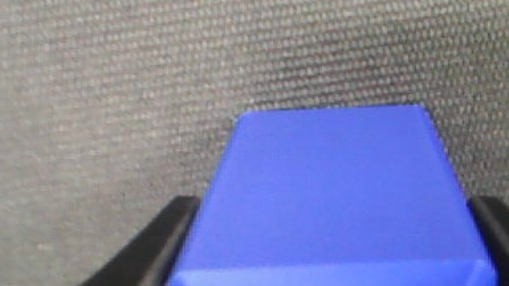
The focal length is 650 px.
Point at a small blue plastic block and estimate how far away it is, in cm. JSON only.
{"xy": [333, 282], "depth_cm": 8.2}
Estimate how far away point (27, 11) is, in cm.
15.9
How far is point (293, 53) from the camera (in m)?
0.166
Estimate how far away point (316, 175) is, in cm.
10.8
